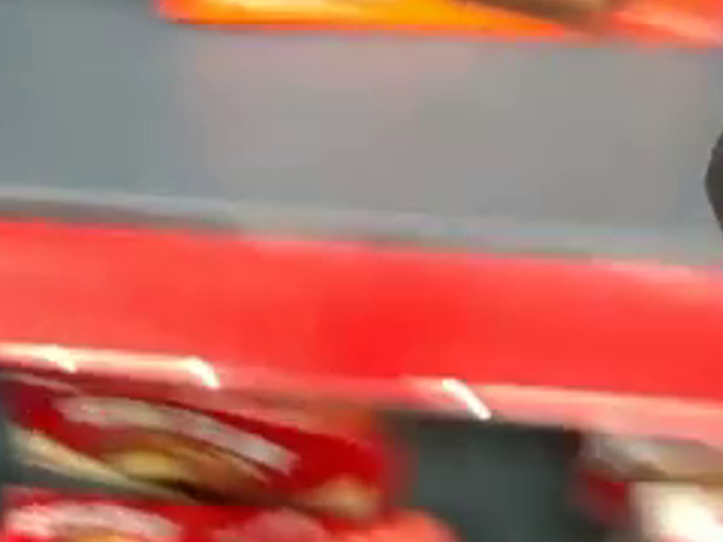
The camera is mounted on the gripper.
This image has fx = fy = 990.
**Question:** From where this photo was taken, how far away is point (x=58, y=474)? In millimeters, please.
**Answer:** Around 624 mm.

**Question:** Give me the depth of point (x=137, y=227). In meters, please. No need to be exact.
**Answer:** Around 0.27 m.

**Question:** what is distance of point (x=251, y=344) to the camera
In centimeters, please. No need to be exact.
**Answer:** Around 27 cm.

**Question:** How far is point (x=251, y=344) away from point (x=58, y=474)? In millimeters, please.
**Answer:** Around 401 mm.

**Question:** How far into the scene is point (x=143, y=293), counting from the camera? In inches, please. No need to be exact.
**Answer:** Around 11 in.

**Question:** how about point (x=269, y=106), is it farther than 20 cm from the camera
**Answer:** Yes.

